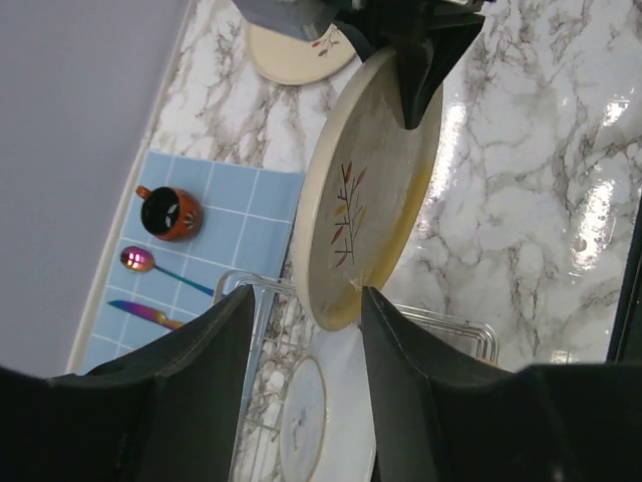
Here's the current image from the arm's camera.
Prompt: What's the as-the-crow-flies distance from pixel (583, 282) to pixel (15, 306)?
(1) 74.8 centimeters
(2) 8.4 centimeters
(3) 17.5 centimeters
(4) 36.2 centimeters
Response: (1)

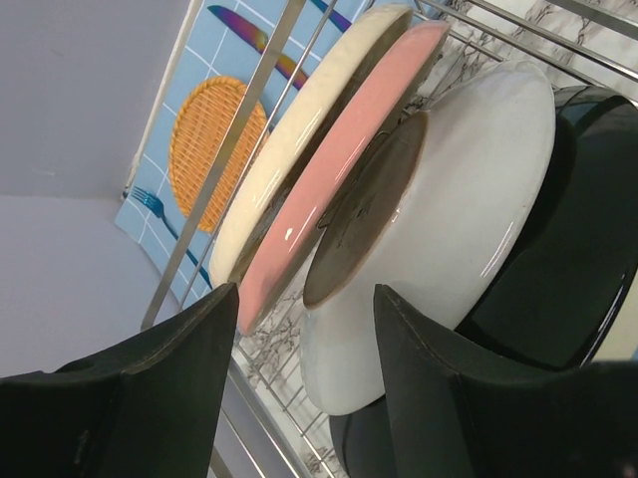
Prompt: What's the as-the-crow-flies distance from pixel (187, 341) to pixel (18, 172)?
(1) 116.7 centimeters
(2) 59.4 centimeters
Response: (2)

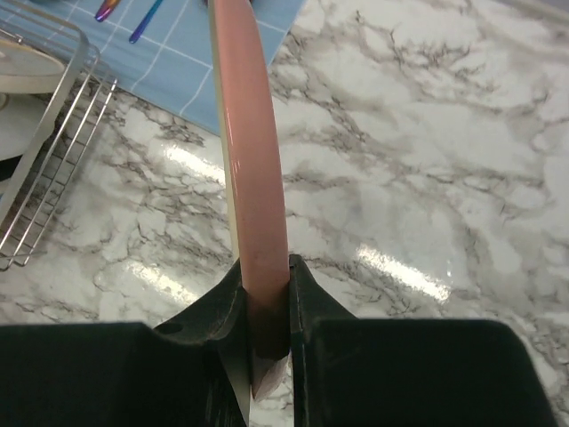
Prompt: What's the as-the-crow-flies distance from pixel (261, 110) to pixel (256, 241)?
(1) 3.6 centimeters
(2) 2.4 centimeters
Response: (1)

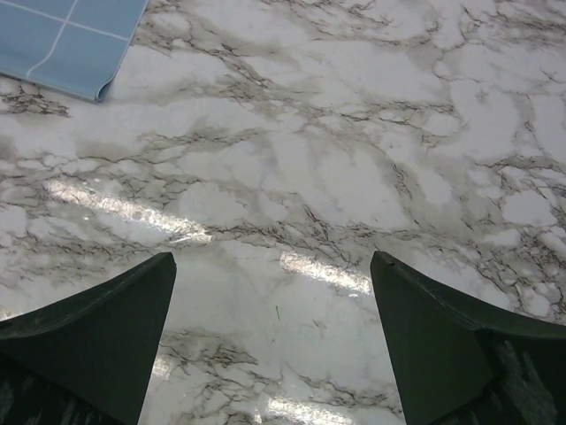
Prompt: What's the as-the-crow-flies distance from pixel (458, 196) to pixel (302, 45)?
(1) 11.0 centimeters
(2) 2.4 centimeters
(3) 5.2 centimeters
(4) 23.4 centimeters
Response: (4)

